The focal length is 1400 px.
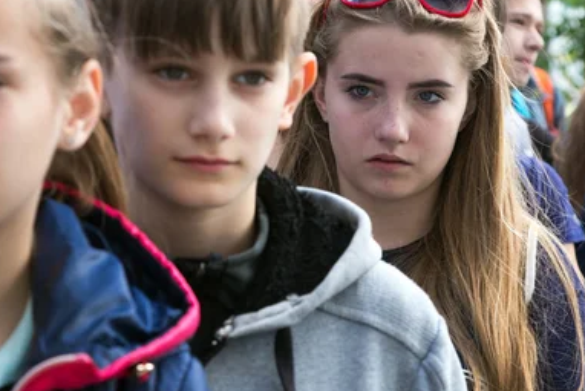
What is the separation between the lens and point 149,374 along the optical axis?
6.46 ft

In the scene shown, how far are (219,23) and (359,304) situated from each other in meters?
0.52

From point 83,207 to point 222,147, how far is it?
9.2 inches

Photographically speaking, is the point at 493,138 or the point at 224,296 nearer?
the point at 224,296

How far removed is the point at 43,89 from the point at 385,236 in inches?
53.6

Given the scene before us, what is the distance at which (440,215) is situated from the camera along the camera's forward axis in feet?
10.4

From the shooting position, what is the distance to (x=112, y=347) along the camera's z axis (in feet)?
6.35

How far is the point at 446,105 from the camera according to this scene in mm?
3126

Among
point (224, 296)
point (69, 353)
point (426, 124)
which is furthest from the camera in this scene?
point (426, 124)

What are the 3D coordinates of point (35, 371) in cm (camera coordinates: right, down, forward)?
(-34, 24, 187)

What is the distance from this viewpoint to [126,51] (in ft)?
7.24

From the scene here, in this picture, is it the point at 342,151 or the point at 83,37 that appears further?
the point at 342,151

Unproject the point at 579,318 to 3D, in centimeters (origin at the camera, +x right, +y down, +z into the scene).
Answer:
(64, 27, 313)

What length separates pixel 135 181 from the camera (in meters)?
2.28

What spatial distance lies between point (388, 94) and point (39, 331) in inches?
53.8

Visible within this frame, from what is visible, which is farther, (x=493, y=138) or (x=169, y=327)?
(x=493, y=138)

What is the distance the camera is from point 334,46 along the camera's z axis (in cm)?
325

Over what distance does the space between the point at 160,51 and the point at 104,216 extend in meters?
0.27

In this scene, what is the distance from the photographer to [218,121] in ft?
7.03

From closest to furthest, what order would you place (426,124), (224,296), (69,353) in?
(69,353) < (224,296) < (426,124)

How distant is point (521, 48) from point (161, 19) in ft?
12.7

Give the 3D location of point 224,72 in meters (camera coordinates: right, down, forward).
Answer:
(-0.11, -0.19, 2.18)

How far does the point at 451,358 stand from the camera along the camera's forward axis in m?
2.38
